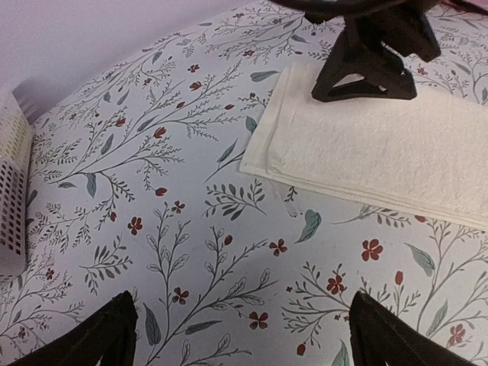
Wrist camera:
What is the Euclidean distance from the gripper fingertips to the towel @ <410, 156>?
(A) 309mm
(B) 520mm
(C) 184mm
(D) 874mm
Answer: C
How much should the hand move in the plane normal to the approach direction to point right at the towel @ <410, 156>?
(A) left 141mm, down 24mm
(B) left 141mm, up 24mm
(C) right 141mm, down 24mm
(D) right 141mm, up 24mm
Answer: D
